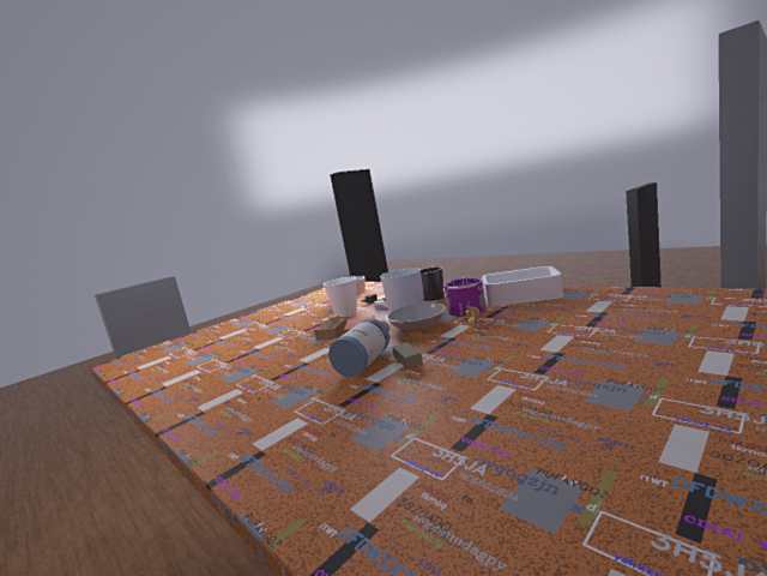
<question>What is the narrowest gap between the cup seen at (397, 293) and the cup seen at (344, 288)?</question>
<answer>102 mm</answer>
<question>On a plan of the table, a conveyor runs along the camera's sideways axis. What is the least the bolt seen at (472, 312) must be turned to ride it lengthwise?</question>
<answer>73°</answer>
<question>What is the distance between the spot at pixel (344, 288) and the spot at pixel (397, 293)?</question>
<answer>175 mm</answer>
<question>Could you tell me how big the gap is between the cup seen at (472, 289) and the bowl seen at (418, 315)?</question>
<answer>20 mm</answer>
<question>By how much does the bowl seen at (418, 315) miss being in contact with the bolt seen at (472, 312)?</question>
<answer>44 mm</answer>
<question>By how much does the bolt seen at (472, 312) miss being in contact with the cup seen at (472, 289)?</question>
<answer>27 mm</answer>
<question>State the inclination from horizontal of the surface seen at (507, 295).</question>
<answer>90°</answer>
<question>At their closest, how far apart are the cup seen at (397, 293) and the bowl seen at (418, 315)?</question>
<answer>9 mm</answer>
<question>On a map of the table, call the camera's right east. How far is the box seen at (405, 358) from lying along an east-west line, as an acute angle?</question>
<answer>72°</answer>
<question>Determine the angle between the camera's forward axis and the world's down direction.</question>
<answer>78°</answer>
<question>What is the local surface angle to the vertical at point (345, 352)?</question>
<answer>0°</answer>
